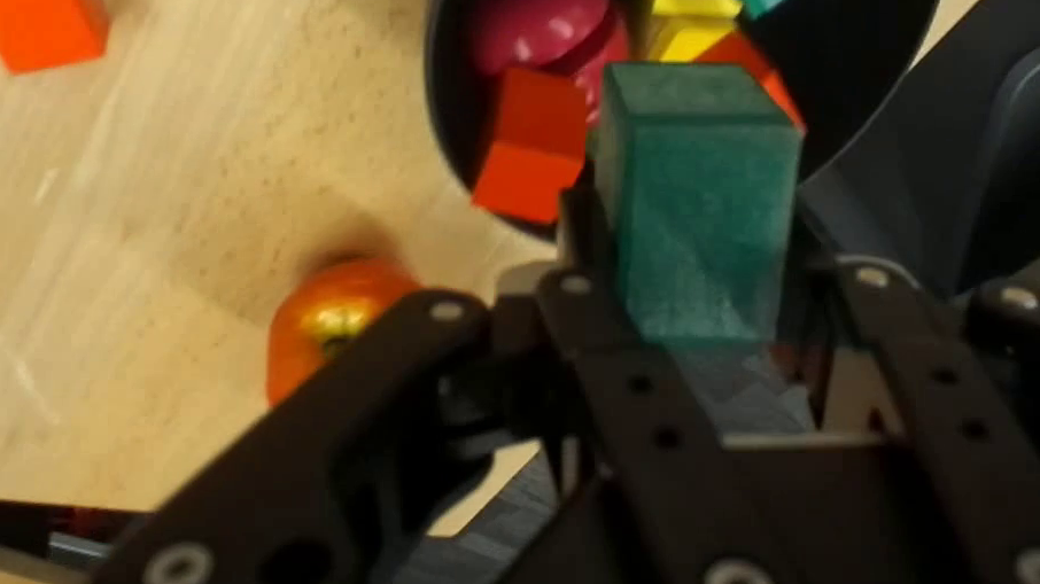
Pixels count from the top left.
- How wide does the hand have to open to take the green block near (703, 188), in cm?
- 3.2 cm
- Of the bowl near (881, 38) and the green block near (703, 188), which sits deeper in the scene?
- The bowl
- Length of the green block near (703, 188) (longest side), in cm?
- 5.4 cm
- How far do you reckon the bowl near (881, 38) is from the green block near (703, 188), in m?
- 0.184 m
